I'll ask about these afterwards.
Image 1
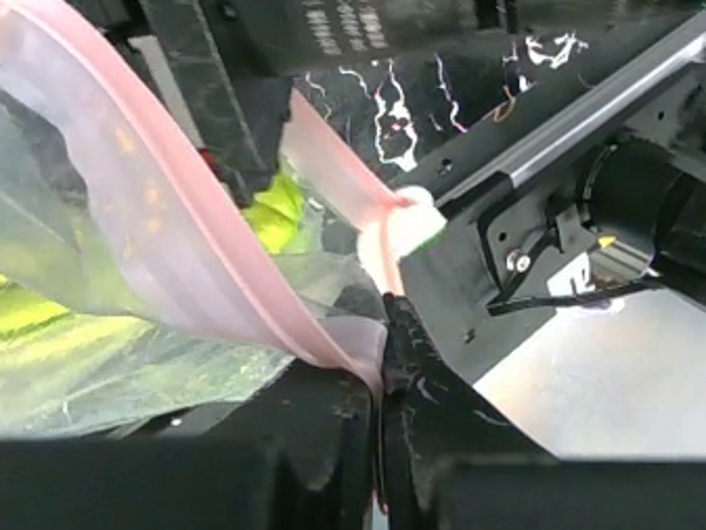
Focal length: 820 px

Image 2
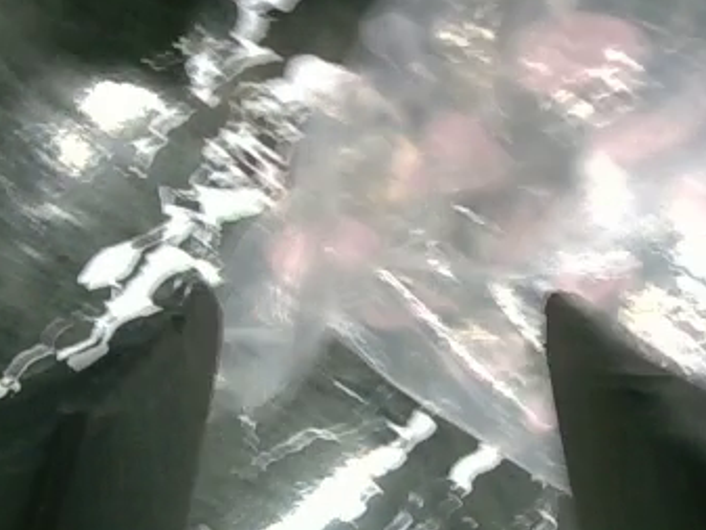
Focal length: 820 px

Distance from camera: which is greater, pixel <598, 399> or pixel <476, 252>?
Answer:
pixel <476, 252>
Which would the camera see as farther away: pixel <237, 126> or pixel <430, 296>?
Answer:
pixel <430, 296>
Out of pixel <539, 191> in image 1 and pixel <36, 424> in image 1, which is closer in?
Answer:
pixel <36, 424> in image 1
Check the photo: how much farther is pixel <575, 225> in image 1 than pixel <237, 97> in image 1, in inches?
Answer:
about 13.1 inches
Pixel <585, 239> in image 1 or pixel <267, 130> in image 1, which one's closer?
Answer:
pixel <267, 130> in image 1
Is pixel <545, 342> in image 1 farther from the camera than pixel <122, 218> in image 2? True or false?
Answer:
true
